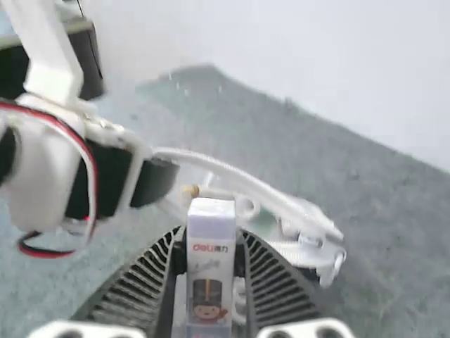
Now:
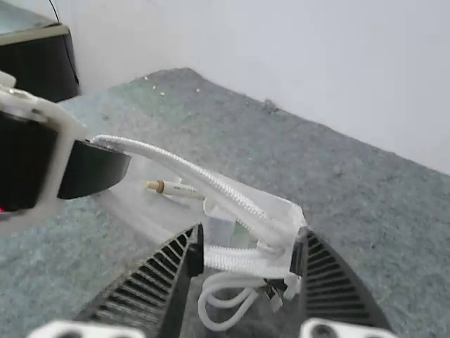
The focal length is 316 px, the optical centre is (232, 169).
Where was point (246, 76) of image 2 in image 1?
[267, 76]
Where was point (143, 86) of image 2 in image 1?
[168, 84]
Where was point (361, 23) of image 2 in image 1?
[383, 29]
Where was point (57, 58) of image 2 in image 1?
[81, 52]
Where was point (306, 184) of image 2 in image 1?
[324, 186]
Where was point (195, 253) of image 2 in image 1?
on the gripper
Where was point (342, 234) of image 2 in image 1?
[358, 236]
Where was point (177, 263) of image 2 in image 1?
on the gripper
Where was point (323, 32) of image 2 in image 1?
[344, 37]
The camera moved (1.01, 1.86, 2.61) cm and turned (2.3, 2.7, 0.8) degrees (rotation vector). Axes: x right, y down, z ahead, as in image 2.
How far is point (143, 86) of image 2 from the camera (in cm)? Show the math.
In image 1: (168, 84)
Lens distortion: small
Without the rotation = (168, 84) rotated by (-2.3, -2.7, -0.8) degrees = (152, 98)
Parallax in y = 98 - 86 = 12 px
Pixels from centre = 98 - 169 = -71 px
Depth = (focal length * move down - pixels from centre * move ahead) / parallax = (316 * 1.86 - (-71) * 2.61) / 12 = (587.76 - (-185.31)) / 12 = 773.07 / 12 = 64.4 cm
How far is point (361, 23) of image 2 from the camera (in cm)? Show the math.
In image 1: (383, 29)
Lens distortion: small
Without the rotation = (383, 29) rotated by (-2.3, -2.7, -0.8) degrees = (361, 45)
Parallax in y = 45 - 23 = 22 px
Pixels from centre = 45 - 169 = -124 px
Depth = (focal length * move down - pixels from centre * move ahead) / parallax = (316 * 1.86 - (-124) * 2.61) / 22 = (587.76 - (-323.64)) / 22 = 911.4 / 22 = 41.4 cm
